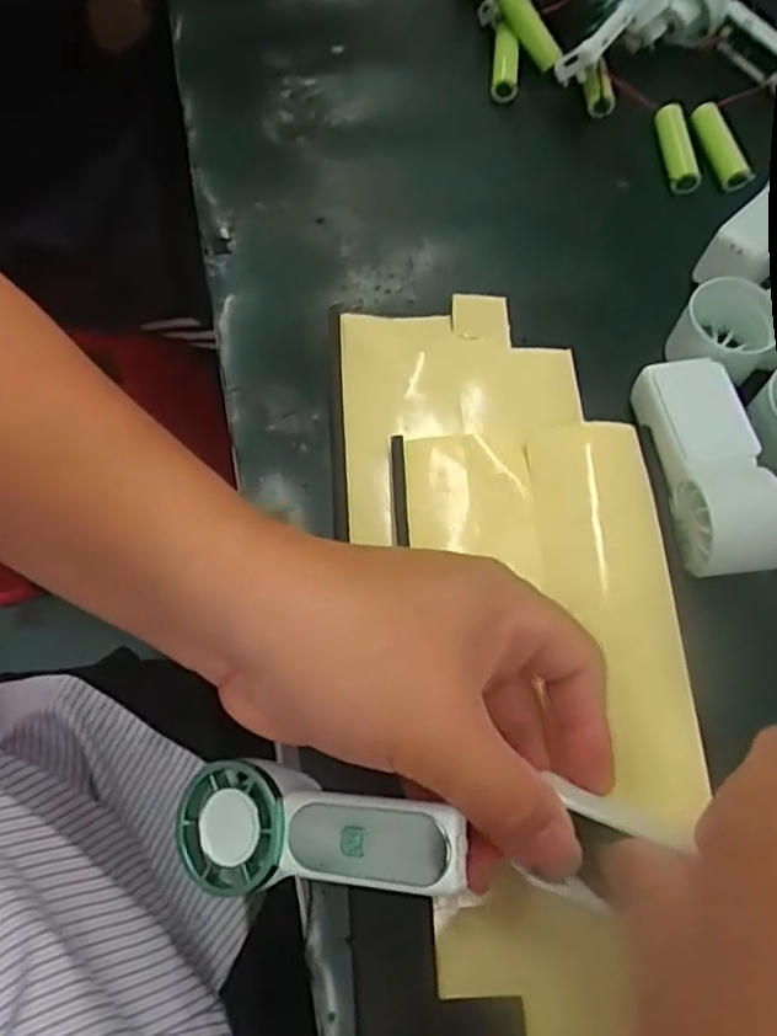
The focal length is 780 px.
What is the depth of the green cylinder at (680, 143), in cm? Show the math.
Edge pixels: (664, 105), (688, 193)
Real span ≈ 4.7 cm
Span in the image = sqrt((688 - 664)^2 + (193 - 105)^2) = 91 px
Depth = focal length * real span / span in the image = 780 * 4.7 / 91 = 40.3 cm
